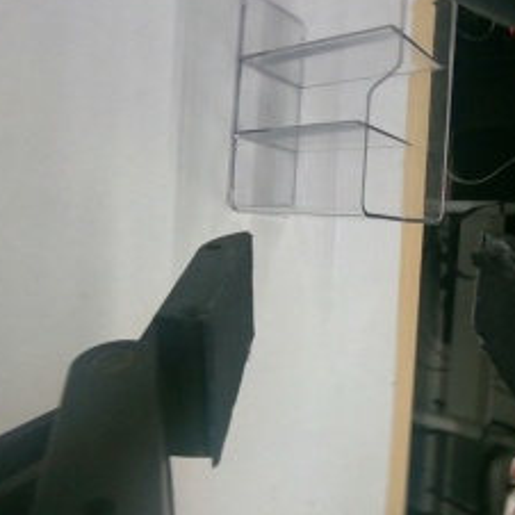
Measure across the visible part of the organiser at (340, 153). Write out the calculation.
Actual size ~ 11.5 cm
Opposite edges: (237, 86), (447, 97)
Size in pixels = sqrt((447 - 237)**2 + (97 - 86)**2) = 210 px
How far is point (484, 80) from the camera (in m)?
2.051
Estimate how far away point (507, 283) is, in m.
0.084
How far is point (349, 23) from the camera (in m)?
0.360
